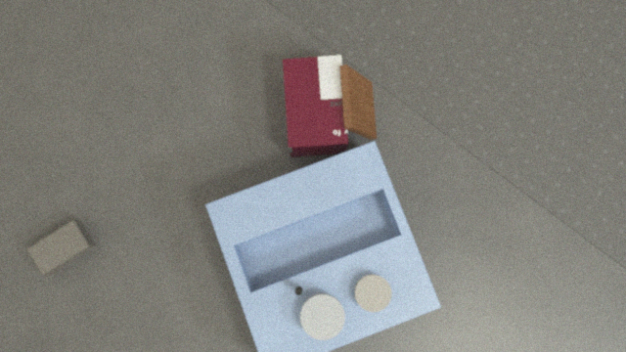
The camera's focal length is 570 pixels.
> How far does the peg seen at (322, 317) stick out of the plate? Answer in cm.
2
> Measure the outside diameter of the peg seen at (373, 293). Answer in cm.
4
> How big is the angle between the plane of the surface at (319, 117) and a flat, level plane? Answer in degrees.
0
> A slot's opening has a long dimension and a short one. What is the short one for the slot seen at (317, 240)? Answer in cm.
5
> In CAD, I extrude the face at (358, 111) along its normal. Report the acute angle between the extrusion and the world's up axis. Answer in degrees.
65
